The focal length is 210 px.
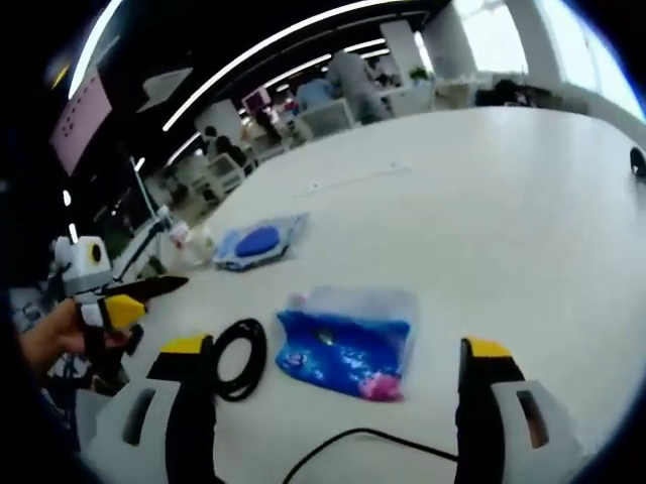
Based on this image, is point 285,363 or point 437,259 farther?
point 437,259

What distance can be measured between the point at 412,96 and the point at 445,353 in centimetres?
313.8

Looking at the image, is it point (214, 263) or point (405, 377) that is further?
point (214, 263)

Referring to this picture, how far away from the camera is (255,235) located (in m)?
0.42

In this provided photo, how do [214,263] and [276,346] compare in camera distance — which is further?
[214,263]

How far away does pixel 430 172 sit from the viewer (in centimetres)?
37.8

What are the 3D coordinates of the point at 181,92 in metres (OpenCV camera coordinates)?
(-3.159, -3.224, 2.724)

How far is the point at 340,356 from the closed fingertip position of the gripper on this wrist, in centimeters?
7.0

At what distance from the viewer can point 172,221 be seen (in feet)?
1.34

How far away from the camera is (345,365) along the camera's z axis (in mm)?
171

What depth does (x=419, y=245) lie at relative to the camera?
0.26 m

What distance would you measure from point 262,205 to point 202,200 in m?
4.55

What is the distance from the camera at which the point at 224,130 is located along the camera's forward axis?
426.9 centimetres

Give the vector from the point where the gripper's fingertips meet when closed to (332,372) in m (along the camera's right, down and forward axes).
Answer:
(-0.011, 0.060, 0.044)

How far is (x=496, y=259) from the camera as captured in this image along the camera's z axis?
0.19 meters

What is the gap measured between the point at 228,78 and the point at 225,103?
72.1cm

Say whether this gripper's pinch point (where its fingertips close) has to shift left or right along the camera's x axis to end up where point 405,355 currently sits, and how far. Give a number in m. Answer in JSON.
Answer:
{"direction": "right", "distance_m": 0.047}

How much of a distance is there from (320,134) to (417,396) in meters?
1.98

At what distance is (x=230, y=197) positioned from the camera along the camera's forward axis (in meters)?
0.85

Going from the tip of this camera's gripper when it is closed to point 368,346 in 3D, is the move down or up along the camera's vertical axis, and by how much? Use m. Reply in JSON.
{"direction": "down", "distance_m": 0.032}

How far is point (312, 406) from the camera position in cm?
15.9

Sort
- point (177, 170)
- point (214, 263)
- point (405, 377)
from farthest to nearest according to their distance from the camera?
point (177, 170) > point (214, 263) > point (405, 377)

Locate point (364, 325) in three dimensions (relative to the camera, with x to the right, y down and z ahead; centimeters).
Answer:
(2.7, 6.7, 17.3)

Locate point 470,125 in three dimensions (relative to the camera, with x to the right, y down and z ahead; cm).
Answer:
(45.0, -39.4, 50.8)

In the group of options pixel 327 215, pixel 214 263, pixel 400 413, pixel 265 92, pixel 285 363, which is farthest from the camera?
pixel 265 92

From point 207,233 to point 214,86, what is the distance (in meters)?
5.67

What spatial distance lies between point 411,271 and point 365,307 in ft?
0.28
